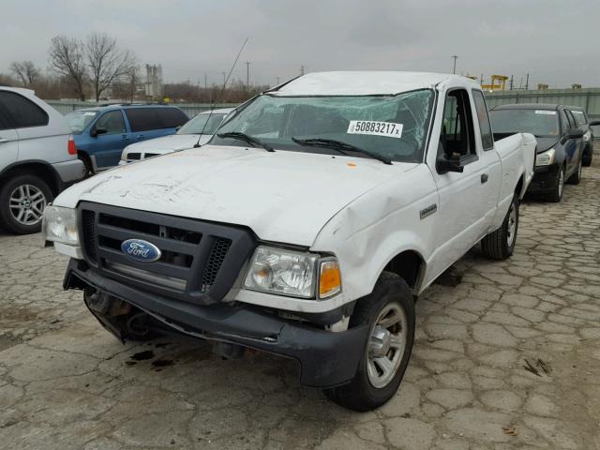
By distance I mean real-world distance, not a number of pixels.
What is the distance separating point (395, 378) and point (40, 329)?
111 inches

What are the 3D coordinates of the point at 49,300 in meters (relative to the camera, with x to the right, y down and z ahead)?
(-2.26, 0.68, 4.70)

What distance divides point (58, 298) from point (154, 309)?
101 inches

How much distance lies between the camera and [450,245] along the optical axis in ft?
12.4

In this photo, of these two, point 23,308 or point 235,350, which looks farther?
point 23,308

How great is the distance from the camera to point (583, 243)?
658 cm

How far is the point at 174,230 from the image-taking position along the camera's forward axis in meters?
2.56

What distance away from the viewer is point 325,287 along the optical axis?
2.32 metres

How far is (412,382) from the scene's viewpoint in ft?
10.8

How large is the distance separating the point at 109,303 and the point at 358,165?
1.68 meters

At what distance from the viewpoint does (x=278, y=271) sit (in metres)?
2.36

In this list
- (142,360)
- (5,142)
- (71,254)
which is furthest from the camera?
(5,142)

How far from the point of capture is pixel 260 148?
12.2ft

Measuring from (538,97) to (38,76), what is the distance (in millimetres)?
59712

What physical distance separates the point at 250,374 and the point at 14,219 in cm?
493

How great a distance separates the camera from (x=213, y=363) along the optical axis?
3.51 meters

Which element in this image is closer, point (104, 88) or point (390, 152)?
point (390, 152)

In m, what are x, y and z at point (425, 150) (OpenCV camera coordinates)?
(0.81, -0.48, 3.38)

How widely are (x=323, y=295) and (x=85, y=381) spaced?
1.89 metres

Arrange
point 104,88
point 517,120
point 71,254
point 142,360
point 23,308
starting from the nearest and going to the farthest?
point 71,254
point 142,360
point 23,308
point 517,120
point 104,88

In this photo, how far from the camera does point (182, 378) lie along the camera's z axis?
10.9 feet

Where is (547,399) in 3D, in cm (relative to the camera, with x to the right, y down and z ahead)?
(147, 104, 309)

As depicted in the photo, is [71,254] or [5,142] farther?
[5,142]
